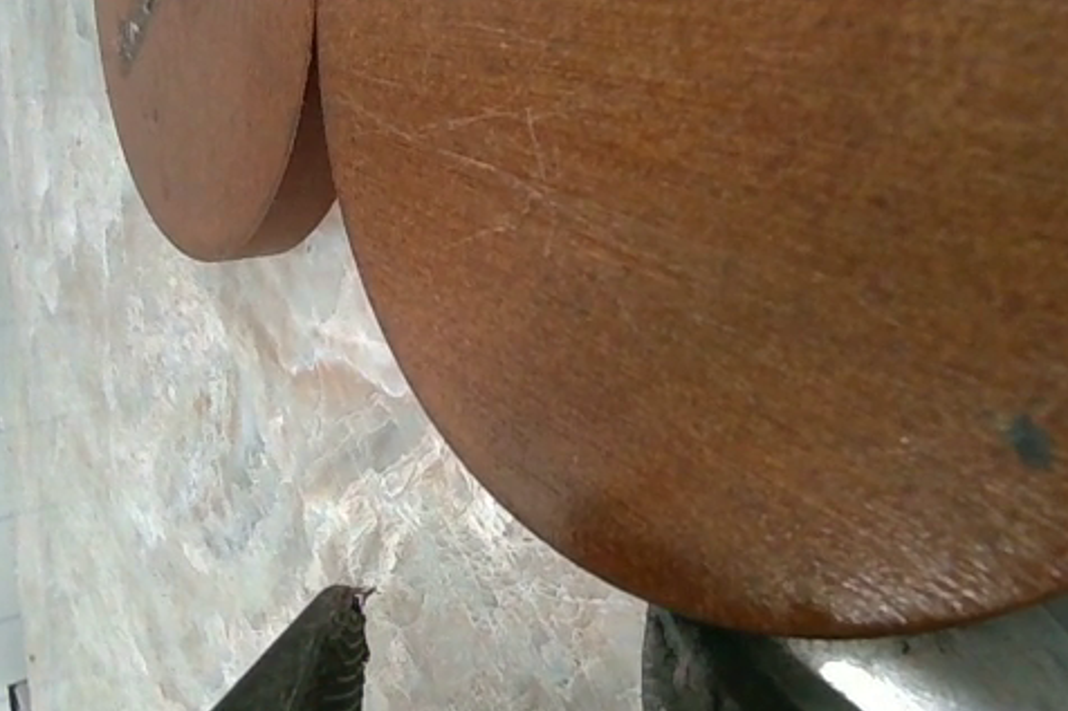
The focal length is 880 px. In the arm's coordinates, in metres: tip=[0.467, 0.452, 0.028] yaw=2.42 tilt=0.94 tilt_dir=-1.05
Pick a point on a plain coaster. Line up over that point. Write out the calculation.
Plain coaster: at (770, 194)
Where the gripper would land: (605, 586)
Error right in the picture ≈ 0.028 m
Error up in the picture ≈ 0.049 m
Picture right, in the arm's axes = (cos(yaw), sin(yaw)) = (cos(2.42), sin(2.42)) = (-0.751, 0.661)
Picture up, in the arm's axes = (-sin(yaw), cos(yaw)) = (-0.661, -0.751)
Move = error right × picture right + error up × picture up = 0.028 × (-0.751, 0.661) + 0.049 × (-0.661, -0.751) = (-0.053, -0.018) m
New position = tip + move = (0.467, 0.452) + (-0.053, -0.018) = (0.414, 0.434) m
Length of the move = √((-0.053)² + (-0.018)²) = 0.056 m
Lined up to begin with (within 0.02 m)? 0.056 ≥ 0.02, so no
